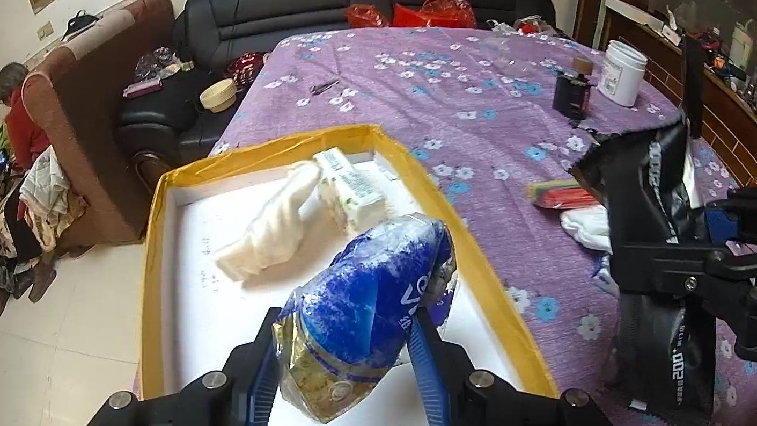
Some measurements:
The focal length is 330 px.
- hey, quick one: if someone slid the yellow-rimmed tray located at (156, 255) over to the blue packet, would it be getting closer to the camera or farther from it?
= closer
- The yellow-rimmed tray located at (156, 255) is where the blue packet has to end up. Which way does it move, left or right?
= left
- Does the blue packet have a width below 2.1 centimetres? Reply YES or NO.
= NO
